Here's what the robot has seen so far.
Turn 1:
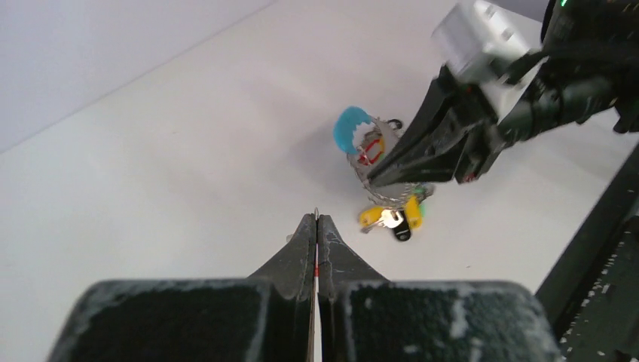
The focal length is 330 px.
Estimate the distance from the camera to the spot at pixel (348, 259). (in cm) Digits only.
9.3
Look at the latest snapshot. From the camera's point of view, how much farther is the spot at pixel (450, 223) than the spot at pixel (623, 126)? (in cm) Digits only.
15.5
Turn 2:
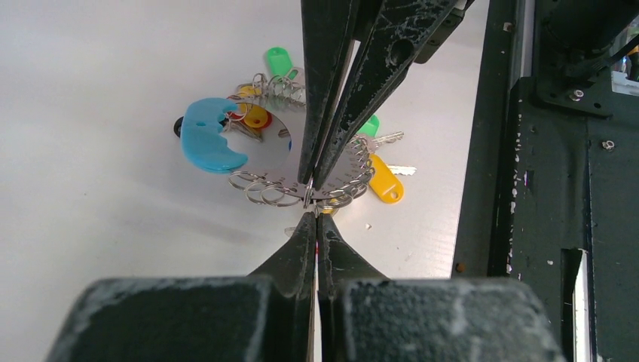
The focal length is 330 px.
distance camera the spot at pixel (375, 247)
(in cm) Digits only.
25.5
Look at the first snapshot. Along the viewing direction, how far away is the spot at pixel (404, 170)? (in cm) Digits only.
30.2
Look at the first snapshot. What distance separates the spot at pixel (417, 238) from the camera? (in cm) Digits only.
40.4
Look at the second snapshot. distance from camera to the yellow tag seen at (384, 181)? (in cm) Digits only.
27.1
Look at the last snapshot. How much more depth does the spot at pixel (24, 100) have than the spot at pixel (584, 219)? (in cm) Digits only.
5.2
